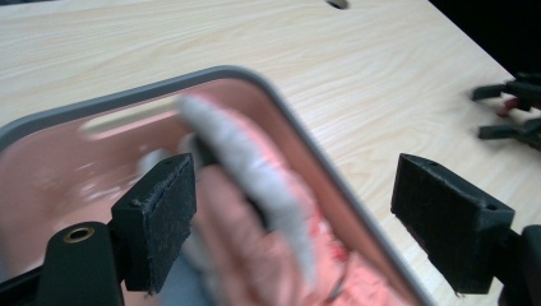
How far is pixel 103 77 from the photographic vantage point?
0.965 ft

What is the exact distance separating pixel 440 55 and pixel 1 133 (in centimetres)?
60.1

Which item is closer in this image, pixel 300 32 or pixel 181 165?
pixel 181 165

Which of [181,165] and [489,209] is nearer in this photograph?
[489,209]

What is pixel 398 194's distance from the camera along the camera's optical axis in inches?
3.80

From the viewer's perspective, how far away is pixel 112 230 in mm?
66

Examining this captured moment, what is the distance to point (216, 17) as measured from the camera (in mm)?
386

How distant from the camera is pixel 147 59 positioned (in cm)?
32.0

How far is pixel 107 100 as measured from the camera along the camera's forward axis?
17.7 cm

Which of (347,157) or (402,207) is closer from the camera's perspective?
(402,207)

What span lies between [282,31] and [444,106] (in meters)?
0.277

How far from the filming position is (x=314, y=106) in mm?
354

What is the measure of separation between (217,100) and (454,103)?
0.399 meters

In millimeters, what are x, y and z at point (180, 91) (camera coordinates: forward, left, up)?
(206, 67, 46)

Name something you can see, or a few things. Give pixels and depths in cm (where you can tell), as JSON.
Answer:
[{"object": "tray", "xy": [129, 96], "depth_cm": 18.3}, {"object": "cloth", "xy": [255, 211]}]

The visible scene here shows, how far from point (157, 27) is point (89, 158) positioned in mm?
212

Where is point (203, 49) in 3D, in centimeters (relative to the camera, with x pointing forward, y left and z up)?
(35.1, 8.5, 13.3)

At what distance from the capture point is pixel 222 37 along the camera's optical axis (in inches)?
14.57
